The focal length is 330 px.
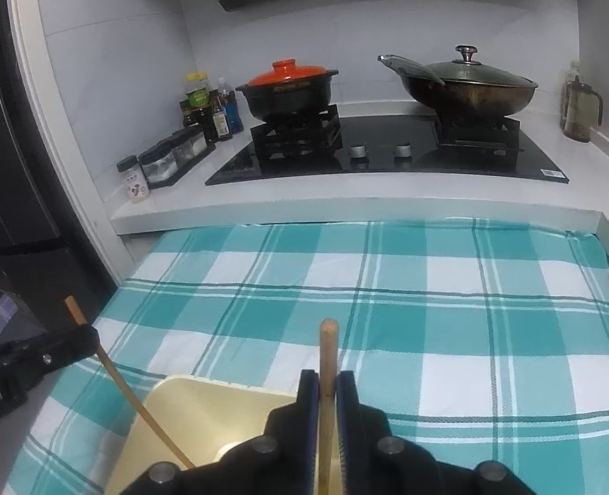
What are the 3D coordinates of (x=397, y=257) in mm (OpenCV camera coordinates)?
(135, 13, 470)

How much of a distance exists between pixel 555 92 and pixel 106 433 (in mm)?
1321

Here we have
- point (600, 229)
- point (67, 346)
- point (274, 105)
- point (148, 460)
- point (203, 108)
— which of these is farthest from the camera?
point (203, 108)

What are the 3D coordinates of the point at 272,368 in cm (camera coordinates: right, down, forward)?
(-3.8, 13.6, 35.7)

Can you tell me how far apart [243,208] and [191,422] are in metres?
0.432

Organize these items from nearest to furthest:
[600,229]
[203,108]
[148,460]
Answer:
[148,460]
[600,229]
[203,108]

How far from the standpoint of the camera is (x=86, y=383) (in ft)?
1.252

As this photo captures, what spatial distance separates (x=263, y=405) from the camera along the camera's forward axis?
7.94 inches

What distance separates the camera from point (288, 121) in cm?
76.7

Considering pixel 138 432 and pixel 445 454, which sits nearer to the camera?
pixel 138 432

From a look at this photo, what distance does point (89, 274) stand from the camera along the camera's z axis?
0.774 metres

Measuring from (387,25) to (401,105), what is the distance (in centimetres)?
26.6

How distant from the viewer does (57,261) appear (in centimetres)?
80.0

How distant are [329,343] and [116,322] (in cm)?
49.1

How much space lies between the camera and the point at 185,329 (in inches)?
17.14

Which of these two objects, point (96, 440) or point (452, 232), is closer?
point (96, 440)

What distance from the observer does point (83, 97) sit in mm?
592

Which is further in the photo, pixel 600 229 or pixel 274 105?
pixel 274 105

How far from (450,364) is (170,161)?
771 millimetres

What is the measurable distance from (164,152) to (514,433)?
2.873 feet

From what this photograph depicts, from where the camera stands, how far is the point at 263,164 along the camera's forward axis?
2.364 ft

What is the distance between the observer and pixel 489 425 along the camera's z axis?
245 millimetres

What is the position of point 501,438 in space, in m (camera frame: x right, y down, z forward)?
(0.183, 0.173, 0.229)
